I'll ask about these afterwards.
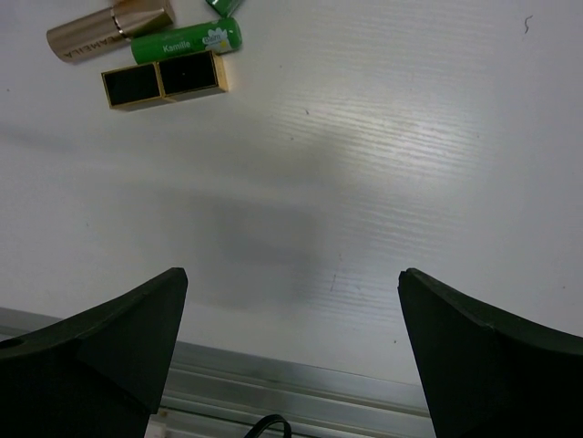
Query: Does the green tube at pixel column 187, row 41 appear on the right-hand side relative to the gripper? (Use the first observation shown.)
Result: No.
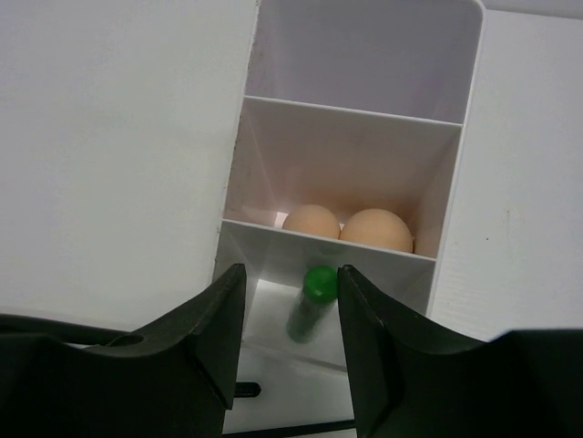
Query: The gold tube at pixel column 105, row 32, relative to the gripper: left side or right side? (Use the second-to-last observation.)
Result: left
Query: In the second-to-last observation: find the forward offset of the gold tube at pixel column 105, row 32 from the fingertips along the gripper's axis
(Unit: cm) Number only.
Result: 15.6
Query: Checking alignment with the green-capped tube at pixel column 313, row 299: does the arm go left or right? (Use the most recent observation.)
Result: right
